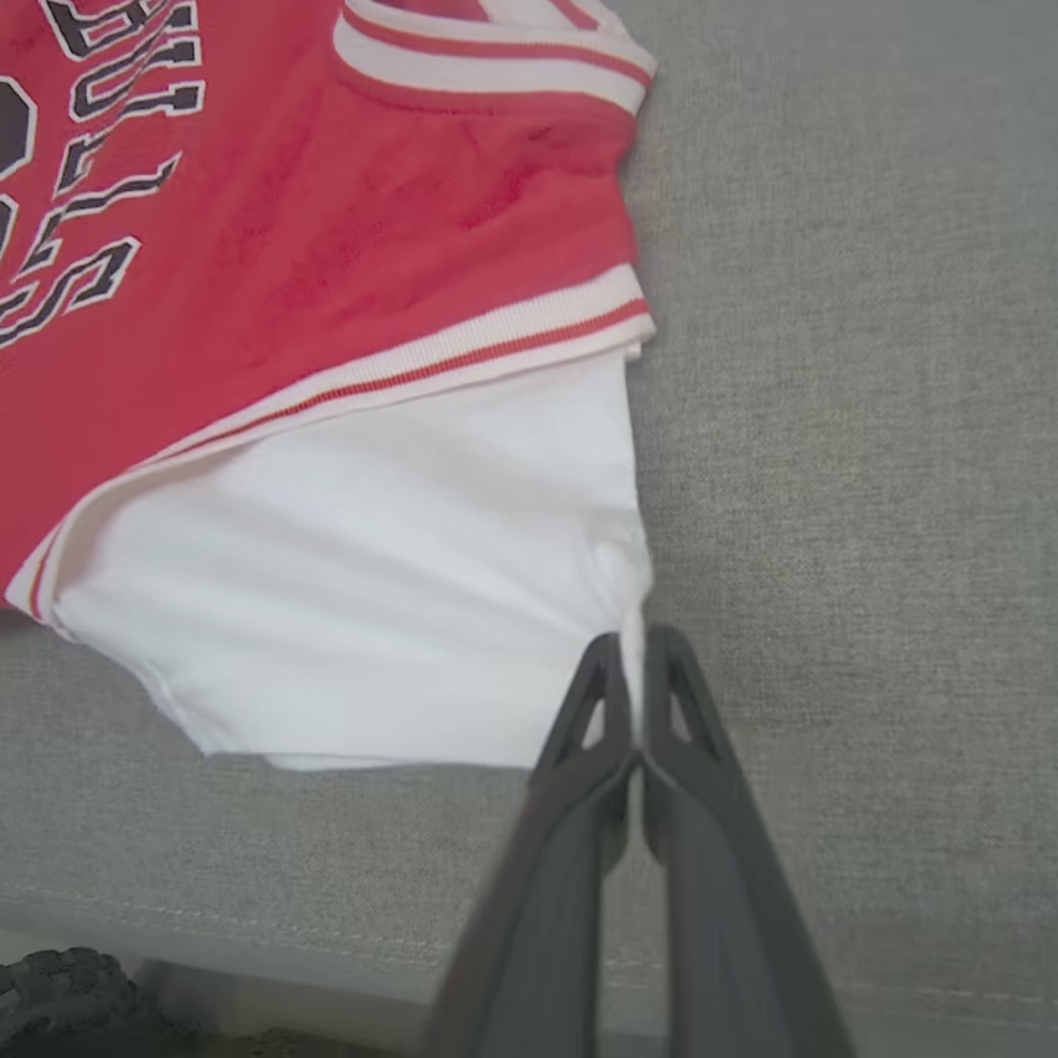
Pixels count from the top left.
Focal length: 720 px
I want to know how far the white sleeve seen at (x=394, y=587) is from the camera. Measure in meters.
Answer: 0.149 m or so.
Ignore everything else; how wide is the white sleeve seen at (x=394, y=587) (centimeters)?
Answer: The white sleeve seen at (x=394, y=587): about 7.7 cm.
